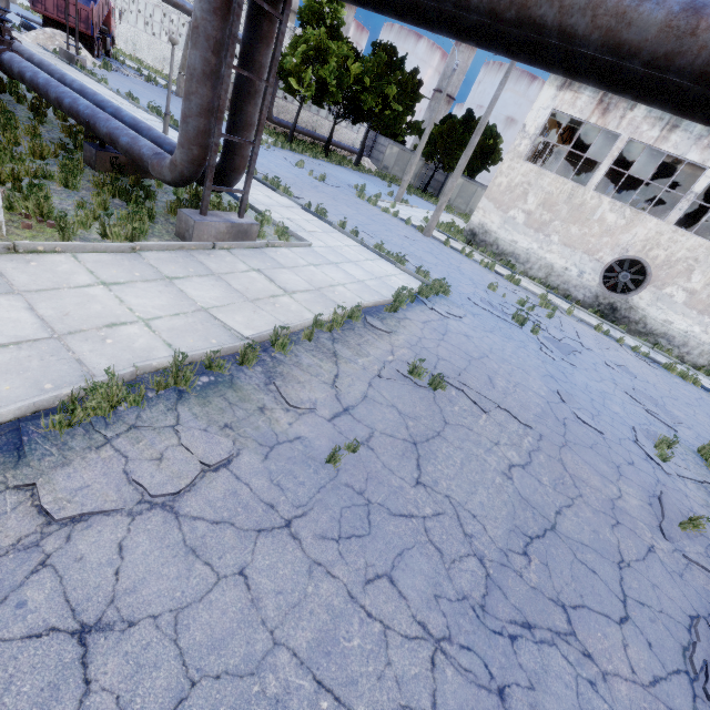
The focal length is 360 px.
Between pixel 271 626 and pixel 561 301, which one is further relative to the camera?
pixel 561 301

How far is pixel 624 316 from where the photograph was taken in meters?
19.6

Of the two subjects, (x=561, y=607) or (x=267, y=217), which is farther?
(x=267, y=217)

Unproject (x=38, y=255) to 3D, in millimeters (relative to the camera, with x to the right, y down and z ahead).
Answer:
(-4712, -1477, 5281)

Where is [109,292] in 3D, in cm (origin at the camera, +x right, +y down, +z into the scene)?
(-363, -92, 524)

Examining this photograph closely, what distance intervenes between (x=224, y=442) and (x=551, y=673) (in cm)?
387

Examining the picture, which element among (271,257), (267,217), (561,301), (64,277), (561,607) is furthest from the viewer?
(561,301)

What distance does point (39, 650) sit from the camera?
220 centimetres

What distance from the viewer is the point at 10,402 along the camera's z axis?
337 cm

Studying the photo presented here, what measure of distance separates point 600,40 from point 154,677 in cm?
655

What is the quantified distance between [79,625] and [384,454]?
3300 mm

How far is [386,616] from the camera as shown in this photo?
3139 mm

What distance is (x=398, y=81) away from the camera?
3294 cm

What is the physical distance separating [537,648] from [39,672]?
399 cm

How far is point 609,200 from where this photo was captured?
735 inches

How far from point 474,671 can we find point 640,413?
9.98 m

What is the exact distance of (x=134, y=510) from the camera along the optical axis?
3035 mm

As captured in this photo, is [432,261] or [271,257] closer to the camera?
[271,257]

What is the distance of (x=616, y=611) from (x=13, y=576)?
19.2 feet

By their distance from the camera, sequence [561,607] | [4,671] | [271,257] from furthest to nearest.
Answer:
[271,257] → [561,607] → [4,671]

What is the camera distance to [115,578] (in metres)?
2.62

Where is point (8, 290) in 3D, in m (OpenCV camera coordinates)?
(-4.39, -0.82, 4.50)

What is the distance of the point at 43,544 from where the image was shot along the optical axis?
8.60 ft
